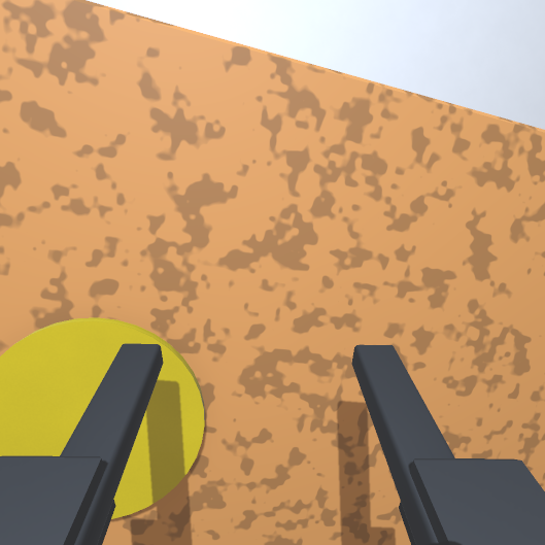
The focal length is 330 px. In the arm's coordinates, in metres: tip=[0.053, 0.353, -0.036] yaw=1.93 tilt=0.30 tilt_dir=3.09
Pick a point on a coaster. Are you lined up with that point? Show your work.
Coaster: at (60, 389)
Where the gripper would land: (250, 326)
Error right in the image ≈ -0.076 m
Error up in the image ≈ -0.022 m
Image right, in the arm's axes = (cos(yaw), sin(yaw)) = (cos(1.93), sin(1.93)) = (-0.352, 0.936)
Image up, in the arm's axes = (-sin(yaw), cos(yaw)) = (-0.936, -0.352)
Move = error right · image right + error up · image up = -0.076 · (-0.352, 0.936) + (-0.022) · (-0.936, -0.352) = (0.047, -0.063) m
Goal = tip + move = (0.053, 0.353) + (0.047, -0.063) = (0.100, 0.290) m
Length of the move = √(0.047² + (-0.063)²) = 0.079 m
Lined up (within 0.02 m)? 0.079 ≥ 0.02, so no
